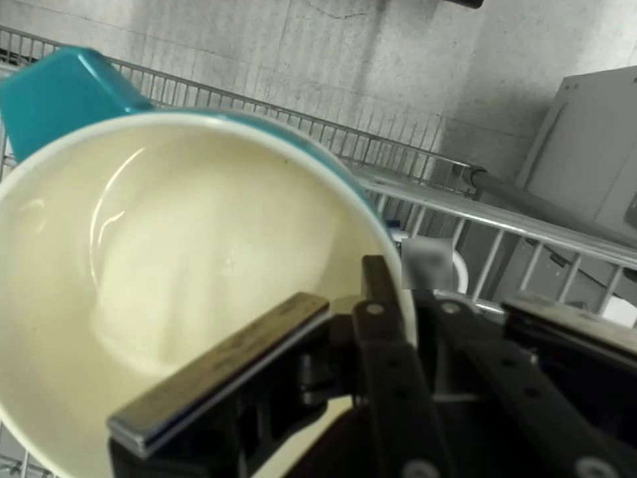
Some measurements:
Distance of the point at (419,316) from the lens (cm)? Return JSON. -> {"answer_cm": 13.8}
The point at (398,105) from the point at (419,316), distance (cm)? Return JSON. -> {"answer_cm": 83.7}
Not the pixel distance, the real one: how far is the point at (582,97) from the point at (261,396) (cm)? Return JSON. -> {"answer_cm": 79.8}
Could you estimate how far the point at (398,105) is from the camera (cm)? Return JSON. -> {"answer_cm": 92.0}
